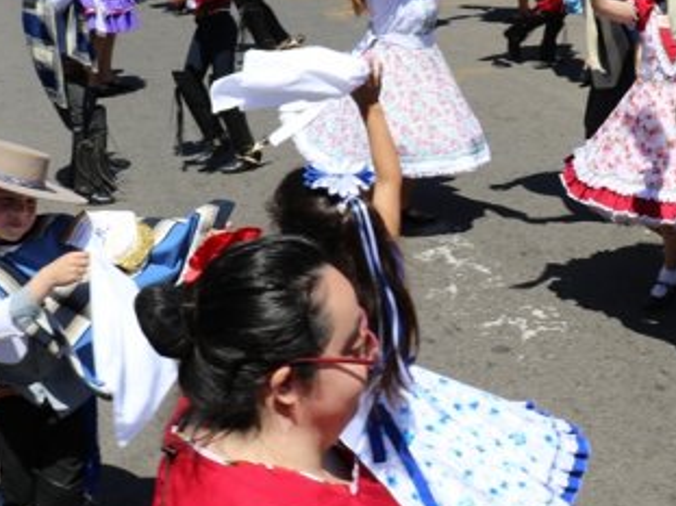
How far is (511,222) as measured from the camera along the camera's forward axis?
293 inches

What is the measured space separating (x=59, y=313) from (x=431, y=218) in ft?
12.9

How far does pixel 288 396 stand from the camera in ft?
6.95

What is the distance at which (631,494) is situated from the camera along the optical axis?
4.50 meters

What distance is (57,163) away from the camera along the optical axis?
9.63 meters

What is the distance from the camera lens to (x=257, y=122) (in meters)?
10.0

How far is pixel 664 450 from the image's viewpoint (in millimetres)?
4764

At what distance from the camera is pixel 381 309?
9.64 feet

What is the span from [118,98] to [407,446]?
9062mm

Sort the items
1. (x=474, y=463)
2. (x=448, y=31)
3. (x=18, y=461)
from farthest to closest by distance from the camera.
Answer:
(x=448, y=31) > (x=18, y=461) > (x=474, y=463)

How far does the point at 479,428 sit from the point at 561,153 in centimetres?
580

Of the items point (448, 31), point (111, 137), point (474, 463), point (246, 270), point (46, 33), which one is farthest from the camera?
point (448, 31)

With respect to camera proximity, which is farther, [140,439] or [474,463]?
[140,439]

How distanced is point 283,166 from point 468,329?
3.36m

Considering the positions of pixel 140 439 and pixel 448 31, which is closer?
pixel 140 439

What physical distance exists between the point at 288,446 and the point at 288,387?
9 cm

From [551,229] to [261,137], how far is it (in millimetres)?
2988

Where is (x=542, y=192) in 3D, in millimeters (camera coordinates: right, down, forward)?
(1260, -375, 7896)

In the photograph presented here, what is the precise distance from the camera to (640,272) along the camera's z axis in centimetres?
648

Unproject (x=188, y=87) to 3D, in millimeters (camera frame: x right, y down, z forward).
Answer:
(-1040, -1157, 9160)

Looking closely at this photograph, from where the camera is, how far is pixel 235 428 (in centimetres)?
211

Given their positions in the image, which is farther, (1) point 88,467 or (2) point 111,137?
(2) point 111,137

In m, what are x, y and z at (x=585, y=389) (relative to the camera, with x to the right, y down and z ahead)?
(1.03, 0.57, 5.31)
